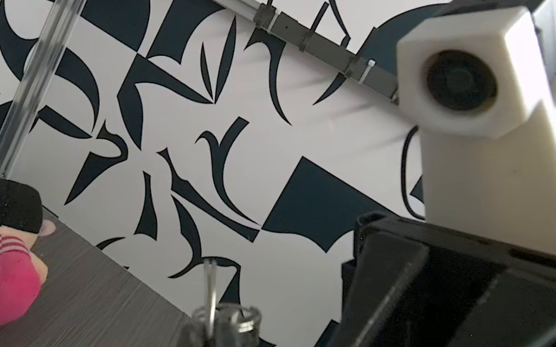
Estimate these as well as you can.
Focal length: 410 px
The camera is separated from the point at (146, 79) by 67.6 centimeters.
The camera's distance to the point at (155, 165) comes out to 70.3 centimeters.
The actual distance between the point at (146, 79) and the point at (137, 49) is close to 5.3 centimeters.
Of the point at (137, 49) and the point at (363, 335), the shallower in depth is the point at (363, 335).
